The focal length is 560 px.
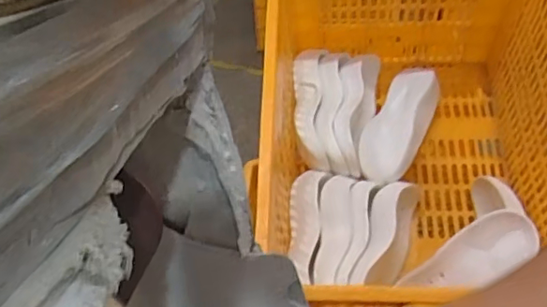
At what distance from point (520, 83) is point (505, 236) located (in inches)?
13.09

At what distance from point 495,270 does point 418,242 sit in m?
0.17

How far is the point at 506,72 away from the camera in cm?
118.5

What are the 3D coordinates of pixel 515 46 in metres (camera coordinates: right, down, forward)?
(0.482, -0.214, 1.123)

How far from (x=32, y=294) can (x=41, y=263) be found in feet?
0.04

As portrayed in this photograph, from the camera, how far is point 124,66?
291mm

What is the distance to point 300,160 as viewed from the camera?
1177 mm

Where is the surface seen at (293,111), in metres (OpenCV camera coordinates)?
(0.041, -0.084, 1.139)

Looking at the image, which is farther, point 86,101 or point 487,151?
point 487,151

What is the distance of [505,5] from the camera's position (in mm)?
1135

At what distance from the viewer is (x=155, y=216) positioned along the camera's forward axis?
15.82 inches

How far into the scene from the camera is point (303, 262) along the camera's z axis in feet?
3.18

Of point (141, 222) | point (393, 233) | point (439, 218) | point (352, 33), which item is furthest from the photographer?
point (352, 33)

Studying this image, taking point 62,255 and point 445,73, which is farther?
point 445,73

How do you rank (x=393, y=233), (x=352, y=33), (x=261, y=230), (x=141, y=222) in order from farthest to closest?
(x=352, y=33)
(x=393, y=233)
(x=261, y=230)
(x=141, y=222)

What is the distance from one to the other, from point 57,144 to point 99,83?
0.04 meters

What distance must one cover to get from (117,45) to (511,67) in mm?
1046

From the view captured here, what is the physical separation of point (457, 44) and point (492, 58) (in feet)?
0.28

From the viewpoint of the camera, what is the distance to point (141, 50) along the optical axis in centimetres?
31.1

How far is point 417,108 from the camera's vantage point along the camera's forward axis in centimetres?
116.0

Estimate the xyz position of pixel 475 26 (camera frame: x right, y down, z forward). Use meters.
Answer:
(0.428, -0.269, 1.197)

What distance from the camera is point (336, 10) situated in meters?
1.18

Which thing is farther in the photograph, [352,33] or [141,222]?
[352,33]
